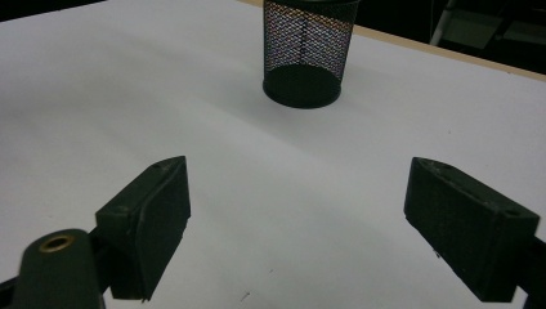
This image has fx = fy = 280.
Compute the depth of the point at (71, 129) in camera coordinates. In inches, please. 9.5 inches
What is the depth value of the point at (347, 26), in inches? 9.0 inches
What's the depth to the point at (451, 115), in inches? 10.7 inches
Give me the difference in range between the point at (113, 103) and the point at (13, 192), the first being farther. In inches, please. 3.1 inches
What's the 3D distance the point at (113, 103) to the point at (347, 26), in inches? 8.9 inches
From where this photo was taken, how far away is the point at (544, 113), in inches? 10.9 inches
